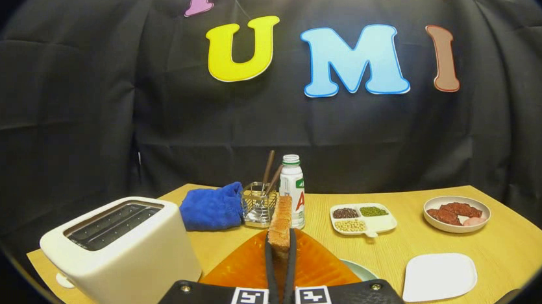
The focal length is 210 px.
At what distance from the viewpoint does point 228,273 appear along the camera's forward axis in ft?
0.277

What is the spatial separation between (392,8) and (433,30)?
18.8cm

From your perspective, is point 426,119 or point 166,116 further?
point 166,116

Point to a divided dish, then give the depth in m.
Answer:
[363, 219], 0.474 m

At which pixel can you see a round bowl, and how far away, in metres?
(456, 213), 0.379 metres

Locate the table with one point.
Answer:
(504, 243)

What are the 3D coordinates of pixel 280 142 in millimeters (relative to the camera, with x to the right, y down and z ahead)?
(33, -35, 724)

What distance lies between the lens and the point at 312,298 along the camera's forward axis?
2.41 inches

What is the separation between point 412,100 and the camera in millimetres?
579

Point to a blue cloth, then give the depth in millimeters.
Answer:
(213, 207), 489 millimeters

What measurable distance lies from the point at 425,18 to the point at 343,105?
57.9cm

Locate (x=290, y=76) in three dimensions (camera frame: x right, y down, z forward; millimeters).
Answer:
(64, -297, 682)

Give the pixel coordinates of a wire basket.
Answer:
[258,205]

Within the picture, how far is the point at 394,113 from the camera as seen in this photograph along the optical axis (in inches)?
23.81

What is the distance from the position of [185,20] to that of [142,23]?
1.035 feet

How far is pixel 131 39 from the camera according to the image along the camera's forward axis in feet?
2.503

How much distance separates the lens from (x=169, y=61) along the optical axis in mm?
800

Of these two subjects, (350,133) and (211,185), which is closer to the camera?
(350,133)

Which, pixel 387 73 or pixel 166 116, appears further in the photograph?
pixel 166 116

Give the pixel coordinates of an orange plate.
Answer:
(244,266)

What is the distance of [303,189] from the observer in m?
0.459

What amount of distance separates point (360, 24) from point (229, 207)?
796 millimetres

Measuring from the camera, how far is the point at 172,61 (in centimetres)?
79.7
